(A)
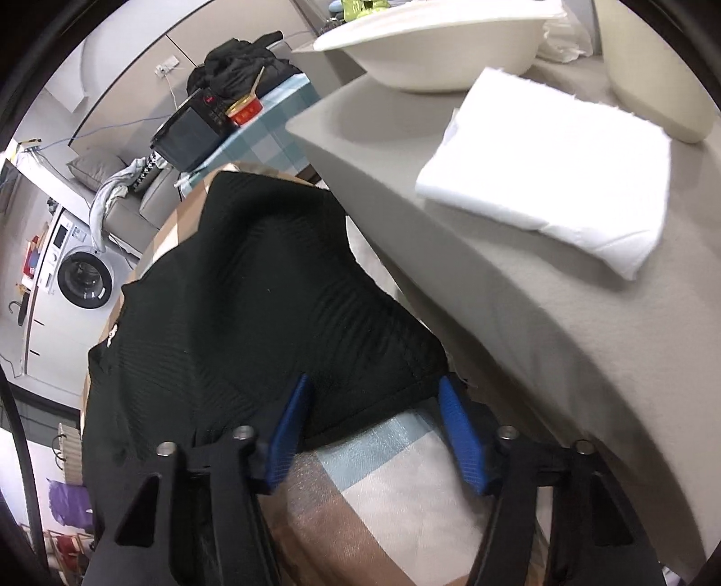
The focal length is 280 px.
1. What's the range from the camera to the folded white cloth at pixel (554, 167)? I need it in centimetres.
Around 5.5 cm.
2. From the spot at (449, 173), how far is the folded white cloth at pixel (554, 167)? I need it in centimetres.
Around 3.1 cm.
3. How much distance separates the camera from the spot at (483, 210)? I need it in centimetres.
Around 6.7 cm.
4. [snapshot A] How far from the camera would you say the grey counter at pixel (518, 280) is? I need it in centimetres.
Around 6.6 cm.
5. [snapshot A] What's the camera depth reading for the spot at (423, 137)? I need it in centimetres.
Around 10.0 cm.
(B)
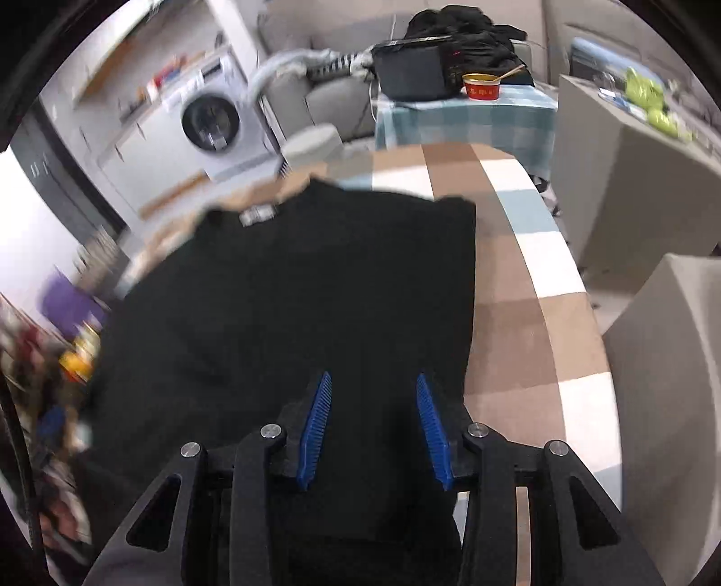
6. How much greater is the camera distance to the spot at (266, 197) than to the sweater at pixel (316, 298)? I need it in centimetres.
Around 14.8 cm.
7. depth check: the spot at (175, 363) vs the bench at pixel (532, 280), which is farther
The spot at (175, 363).
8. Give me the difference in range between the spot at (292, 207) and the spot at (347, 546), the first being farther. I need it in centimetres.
Around 20.0 cm.
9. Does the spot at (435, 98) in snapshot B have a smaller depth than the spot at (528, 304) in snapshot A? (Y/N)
N.
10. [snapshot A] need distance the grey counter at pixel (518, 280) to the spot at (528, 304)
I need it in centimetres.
Around 0.8 cm.
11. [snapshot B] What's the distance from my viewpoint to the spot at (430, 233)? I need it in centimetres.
Around 22.4 cm.
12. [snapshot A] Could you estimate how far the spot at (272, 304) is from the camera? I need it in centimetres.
Around 16.2 cm.
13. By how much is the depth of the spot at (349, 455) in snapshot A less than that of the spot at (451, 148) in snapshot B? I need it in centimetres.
20.4 cm.
